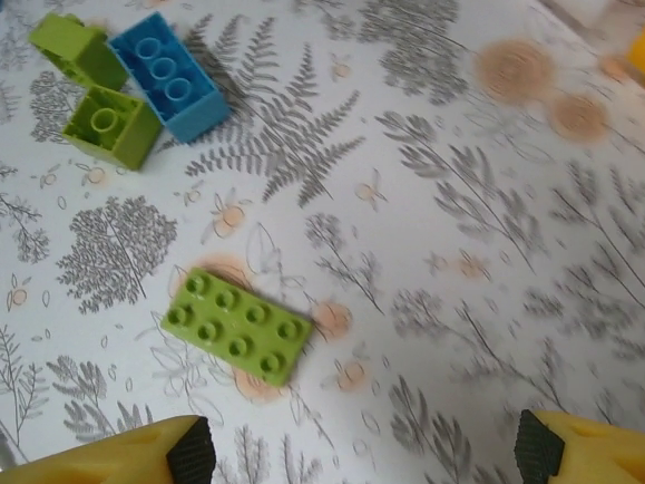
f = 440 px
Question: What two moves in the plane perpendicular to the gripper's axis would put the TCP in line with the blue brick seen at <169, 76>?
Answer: Left by 95 mm, up by 67 mm.

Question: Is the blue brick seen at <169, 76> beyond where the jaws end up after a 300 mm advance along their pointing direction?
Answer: No.

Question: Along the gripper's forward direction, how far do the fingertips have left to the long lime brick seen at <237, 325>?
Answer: About 97 mm.

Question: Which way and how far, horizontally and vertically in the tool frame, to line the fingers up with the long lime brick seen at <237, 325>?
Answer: Left by 55 mm, down by 34 mm.

